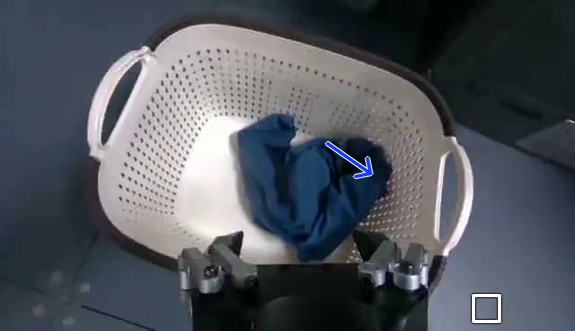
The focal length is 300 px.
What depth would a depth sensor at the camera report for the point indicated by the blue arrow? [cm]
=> 46.6
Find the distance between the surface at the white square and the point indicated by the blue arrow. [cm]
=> 33.2
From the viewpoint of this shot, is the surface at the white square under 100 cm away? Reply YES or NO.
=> YES.
